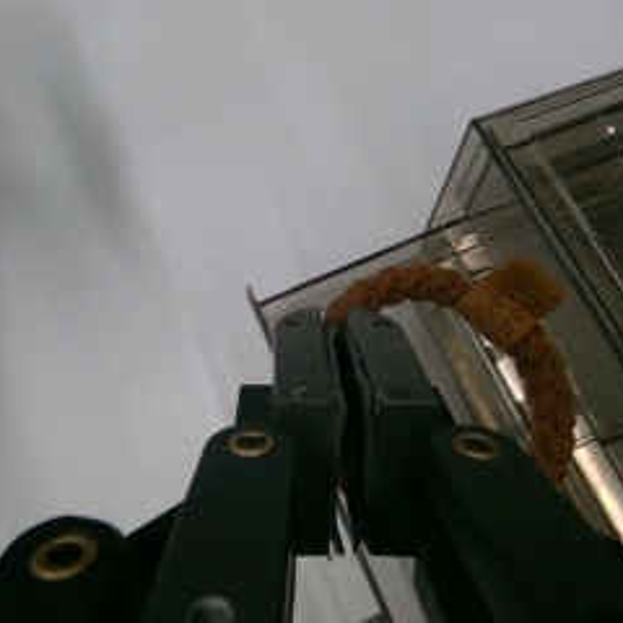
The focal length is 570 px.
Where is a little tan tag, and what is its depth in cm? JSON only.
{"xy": [510, 299], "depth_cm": 8.7}
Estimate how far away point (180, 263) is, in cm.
24.8
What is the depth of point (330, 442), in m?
0.073
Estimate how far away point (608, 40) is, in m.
0.279
